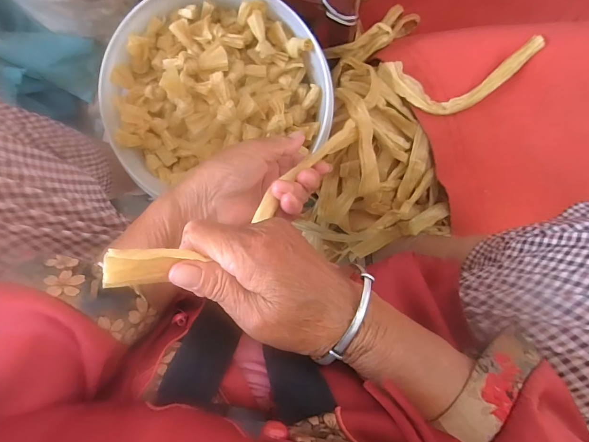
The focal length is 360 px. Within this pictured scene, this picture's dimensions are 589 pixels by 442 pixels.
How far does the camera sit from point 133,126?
41.1 centimetres

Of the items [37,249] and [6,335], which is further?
[37,249]

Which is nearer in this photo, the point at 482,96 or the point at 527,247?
the point at 527,247

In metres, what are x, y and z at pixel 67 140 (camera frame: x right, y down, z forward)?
(-0.227, -0.080, 0.350)

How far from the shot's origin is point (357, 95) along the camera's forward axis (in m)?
0.442

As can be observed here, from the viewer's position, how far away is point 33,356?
0.680 ft

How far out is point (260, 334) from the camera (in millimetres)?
195

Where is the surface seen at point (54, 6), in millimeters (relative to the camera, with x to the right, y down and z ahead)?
(-319, -285, 460)

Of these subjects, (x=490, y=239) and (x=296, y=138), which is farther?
(x=490, y=239)

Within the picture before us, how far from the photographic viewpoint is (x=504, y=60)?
456 millimetres

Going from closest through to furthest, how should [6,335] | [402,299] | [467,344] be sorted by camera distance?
1. [6,335]
2. [467,344]
3. [402,299]

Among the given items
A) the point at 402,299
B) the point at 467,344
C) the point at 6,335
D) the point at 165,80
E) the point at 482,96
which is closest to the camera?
the point at 6,335

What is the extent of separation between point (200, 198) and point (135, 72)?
0.263 m

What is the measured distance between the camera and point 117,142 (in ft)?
1.278

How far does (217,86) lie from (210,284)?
0.864 ft

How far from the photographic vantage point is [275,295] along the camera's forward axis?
0.191 m

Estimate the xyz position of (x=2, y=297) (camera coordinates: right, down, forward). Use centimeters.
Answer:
(-17.4, 4.6, 21.1)

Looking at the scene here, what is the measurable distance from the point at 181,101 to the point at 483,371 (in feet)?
1.220

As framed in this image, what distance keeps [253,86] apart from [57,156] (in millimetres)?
227

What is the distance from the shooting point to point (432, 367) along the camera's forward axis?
0.218m

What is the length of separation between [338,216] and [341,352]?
295 mm

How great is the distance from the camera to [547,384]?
0.793 ft

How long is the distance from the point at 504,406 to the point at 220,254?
7.40 inches
